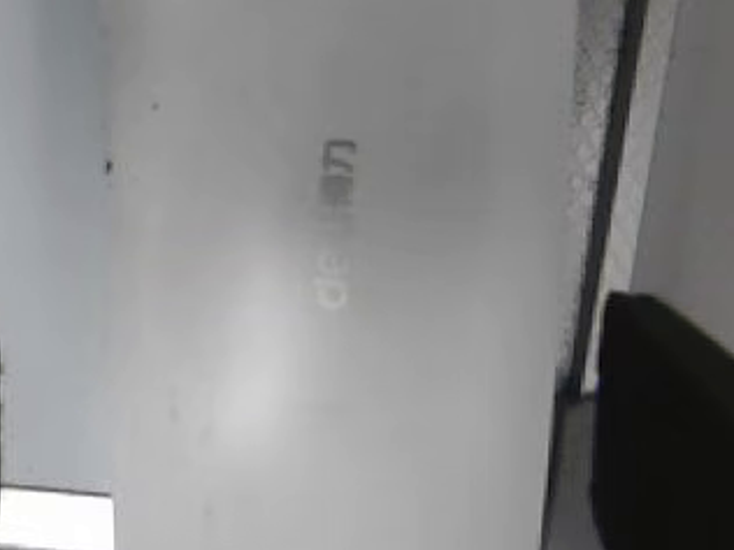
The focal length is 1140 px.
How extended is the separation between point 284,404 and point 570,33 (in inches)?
2.33

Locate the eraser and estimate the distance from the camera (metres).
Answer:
(342, 158), 0.142 metres

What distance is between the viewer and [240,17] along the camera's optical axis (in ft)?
0.45

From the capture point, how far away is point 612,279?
6.44 inches

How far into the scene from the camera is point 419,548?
156mm

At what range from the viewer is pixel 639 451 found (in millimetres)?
109

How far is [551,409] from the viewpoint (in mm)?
152

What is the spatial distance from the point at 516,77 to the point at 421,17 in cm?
1.4

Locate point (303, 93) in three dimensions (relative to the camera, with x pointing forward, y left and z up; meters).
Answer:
(0.139, 0.008, 0.022)

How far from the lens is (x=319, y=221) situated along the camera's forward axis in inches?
5.65

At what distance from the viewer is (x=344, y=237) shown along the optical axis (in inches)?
5.67

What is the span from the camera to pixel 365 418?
5.93 inches

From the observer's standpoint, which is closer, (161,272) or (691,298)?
(161,272)

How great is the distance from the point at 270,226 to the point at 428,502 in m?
0.04

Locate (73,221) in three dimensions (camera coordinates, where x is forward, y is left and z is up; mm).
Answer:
(165, 43, 8)

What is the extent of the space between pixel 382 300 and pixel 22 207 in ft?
0.19

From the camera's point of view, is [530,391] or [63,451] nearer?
[530,391]
